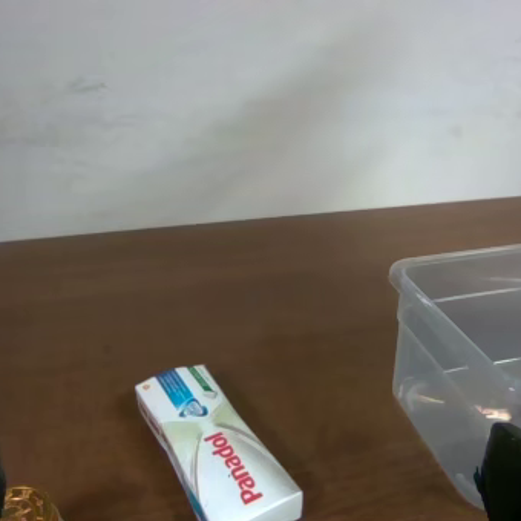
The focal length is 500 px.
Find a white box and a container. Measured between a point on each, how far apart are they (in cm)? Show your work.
White box: at (218, 475), depth ~ 26.7 cm
Container: at (448, 379), depth ~ 27.8 cm
Gap in the image plane ~ 13.7 cm
Depth gap = 27.8 - 26.7 = 1.1 cm
Total distance = sqrt(gap in the image plane**2 + depth gap**2) = sqrt(13.7**2 + 1.1**2) = 13.7 cm
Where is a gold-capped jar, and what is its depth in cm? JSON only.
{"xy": [28, 520], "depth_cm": 21.8}
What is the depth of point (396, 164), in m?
0.65
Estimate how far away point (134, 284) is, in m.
0.51
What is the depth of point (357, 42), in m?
0.57
